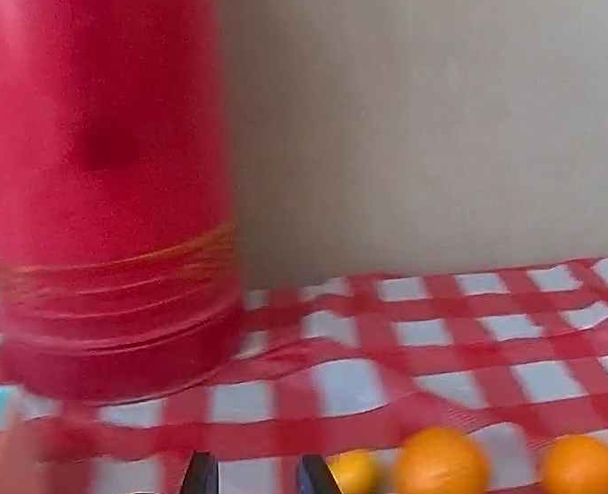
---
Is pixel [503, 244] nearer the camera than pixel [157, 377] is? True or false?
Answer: false
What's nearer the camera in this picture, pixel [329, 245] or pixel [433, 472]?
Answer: pixel [433, 472]
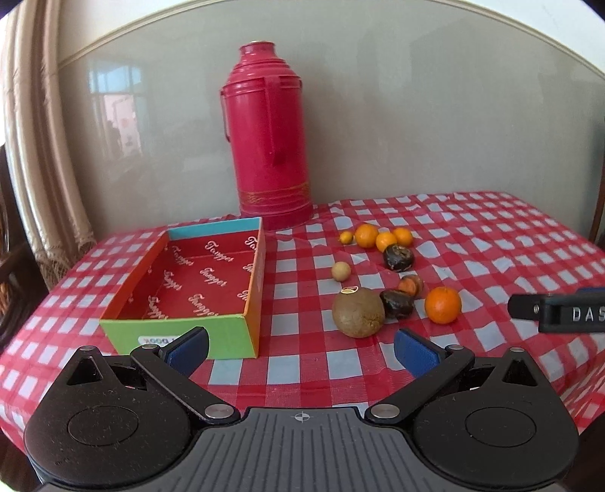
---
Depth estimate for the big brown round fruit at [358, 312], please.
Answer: 25.8 cm
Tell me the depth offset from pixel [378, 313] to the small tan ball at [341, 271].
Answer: 9.1 cm
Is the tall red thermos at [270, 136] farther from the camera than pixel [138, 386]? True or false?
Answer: true
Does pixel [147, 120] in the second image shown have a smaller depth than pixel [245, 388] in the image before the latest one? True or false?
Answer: false
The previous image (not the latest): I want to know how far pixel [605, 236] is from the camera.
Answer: 49.1 cm
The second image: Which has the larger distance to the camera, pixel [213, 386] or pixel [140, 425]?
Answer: pixel [213, 386]
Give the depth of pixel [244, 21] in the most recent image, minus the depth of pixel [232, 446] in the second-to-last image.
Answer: 15.1 cm
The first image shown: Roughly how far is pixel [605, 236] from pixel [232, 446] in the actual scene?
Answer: 35.0 cm
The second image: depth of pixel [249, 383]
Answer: 23.6 cm
